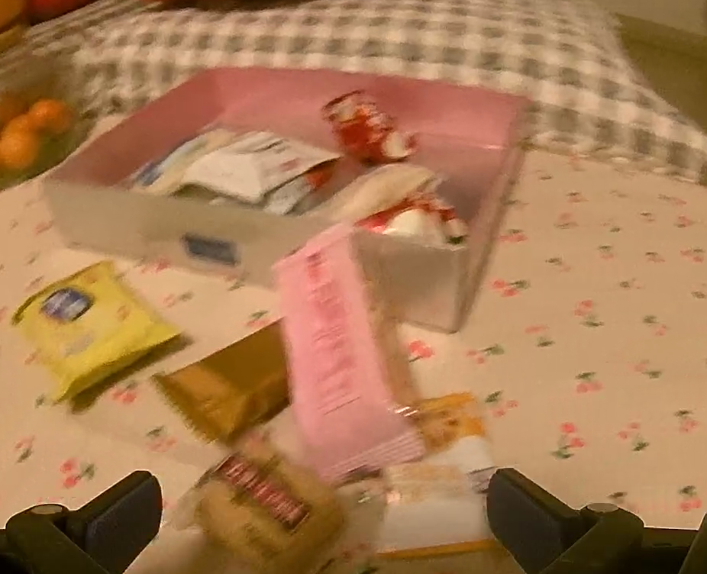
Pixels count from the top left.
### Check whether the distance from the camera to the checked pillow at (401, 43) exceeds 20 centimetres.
yes

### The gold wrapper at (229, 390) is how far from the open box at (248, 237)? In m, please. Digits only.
0.082

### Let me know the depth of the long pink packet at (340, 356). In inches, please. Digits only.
7.6

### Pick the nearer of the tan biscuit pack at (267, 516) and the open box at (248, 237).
tan biscuit pack

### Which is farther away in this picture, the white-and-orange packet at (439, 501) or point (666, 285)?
point (666, 285)

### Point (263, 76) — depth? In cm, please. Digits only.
42.8

